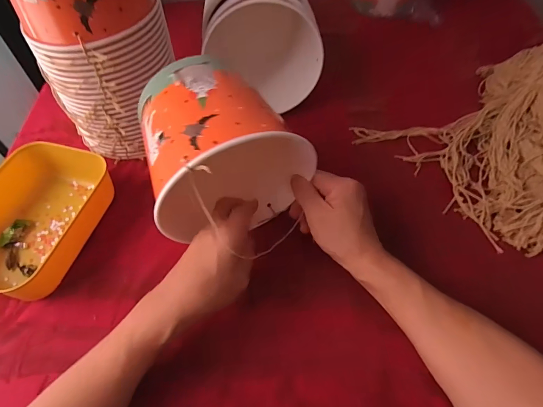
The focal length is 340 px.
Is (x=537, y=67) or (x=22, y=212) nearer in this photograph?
(x=22, y=212)

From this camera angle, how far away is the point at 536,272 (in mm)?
641

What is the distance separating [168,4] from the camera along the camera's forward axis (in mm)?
697

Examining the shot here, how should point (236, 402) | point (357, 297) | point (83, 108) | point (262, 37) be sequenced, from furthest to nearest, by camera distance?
point (262, 37) → point (83, 108) → point (357, 297) → point (236, 402)

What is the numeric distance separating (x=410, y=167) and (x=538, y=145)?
0.480ft

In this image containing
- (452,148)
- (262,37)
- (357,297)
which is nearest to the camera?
(357,297)

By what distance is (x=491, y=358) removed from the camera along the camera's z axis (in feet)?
0.938

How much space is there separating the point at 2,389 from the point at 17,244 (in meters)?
0.165

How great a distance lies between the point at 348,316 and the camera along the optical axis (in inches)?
14.20

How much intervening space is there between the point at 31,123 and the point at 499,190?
0.693 m

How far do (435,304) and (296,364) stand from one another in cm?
14.0

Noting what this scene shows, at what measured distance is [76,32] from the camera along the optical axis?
336 mm

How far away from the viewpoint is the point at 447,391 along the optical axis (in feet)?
1.025

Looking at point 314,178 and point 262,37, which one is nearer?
point 314,178

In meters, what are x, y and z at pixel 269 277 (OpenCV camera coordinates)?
(-0.004, 0.080, 0.375)

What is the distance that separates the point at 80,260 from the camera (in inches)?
15.44

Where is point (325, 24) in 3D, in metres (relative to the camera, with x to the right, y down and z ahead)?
(0.107, -0.363, 0.703)

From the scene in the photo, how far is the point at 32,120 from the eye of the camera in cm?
54.2

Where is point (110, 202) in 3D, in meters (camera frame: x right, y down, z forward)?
(-0.213, -0.002, 0.435)

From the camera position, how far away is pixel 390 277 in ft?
1.060

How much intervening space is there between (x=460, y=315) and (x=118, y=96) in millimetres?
424

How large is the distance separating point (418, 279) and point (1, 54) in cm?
72.1

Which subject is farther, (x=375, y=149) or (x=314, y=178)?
(x=375, y=149)
